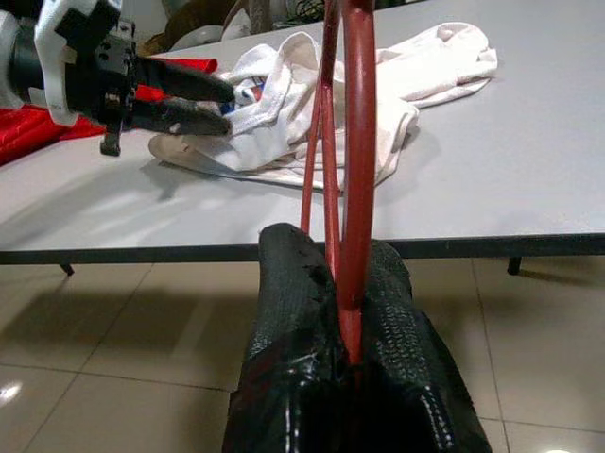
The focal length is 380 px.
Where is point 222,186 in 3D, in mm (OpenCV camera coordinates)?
(-70, -31, 333)

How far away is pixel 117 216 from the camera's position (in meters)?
0.333

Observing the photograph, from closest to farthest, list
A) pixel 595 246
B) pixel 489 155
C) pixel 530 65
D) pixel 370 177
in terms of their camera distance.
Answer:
pixel 370 177, pixel 595 246, pixel 489 155, pixel 530 65

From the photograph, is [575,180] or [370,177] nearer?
[370,177]

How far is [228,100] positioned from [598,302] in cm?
102.0

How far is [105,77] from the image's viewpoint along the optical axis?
0.252m

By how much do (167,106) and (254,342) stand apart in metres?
0.272

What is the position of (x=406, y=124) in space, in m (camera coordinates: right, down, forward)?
(0.084, -0.079, 0.308)

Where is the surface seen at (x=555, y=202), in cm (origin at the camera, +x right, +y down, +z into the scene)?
(15.5, -1.2, 23.2)

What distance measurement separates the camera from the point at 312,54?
307mm

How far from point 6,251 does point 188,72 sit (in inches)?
8.74

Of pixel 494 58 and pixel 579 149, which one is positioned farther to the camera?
pixel 494 58

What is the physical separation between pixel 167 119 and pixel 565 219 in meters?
0.277

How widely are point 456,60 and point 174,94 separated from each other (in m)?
0.296

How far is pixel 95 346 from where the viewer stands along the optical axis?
1162 millimetres

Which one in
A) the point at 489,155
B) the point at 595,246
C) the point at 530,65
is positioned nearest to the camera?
the point at 595,246

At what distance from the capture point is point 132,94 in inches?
10.75

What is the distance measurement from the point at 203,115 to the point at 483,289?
955 millimetres

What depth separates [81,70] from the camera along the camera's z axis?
0.244 meters

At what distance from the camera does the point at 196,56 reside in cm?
81.6

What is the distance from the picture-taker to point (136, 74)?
0.282 m

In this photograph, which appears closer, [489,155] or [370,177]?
[370,177]

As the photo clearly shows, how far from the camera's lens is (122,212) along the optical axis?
33.6 centimetres
